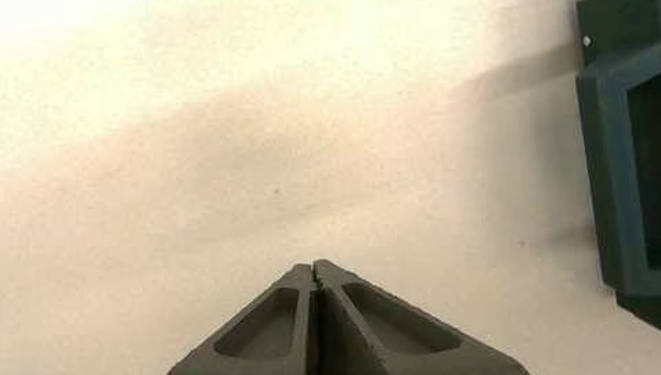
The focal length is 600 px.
(1) Compute the depth of the spot at (459,287) in camera coordinates.
Solution: 40.1 cm
(2) I want to know how far the spot at (495,212) is from the camera.
Solution: 39.7 cm
(3) Depth reading at the spot at (100,247)?
Solution: 36.6 cm
